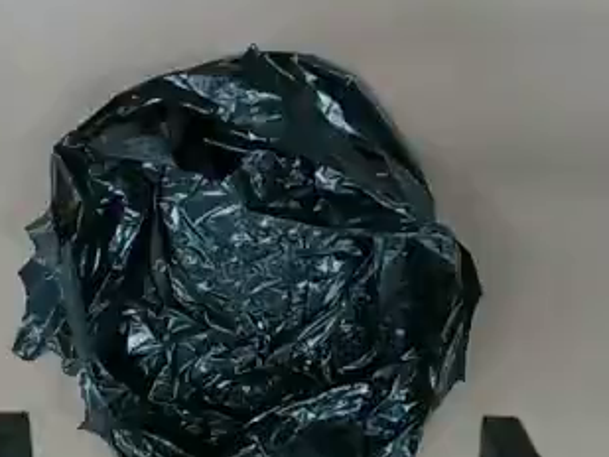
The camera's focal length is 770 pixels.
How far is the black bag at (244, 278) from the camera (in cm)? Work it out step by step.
Actual size ≈ 35.6 cm
Opposite edges: (92, 117), (412, 455)
Apparent size = √((412 − 92)² + (455 − 117)²) = 465 px
Distance = focal length × actual size ÷ apparent size = 770 × 35.6 ÷ 465 = 59.0 cm
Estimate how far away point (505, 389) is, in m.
0.653
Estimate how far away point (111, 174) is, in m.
0.560
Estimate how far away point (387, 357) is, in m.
0.617
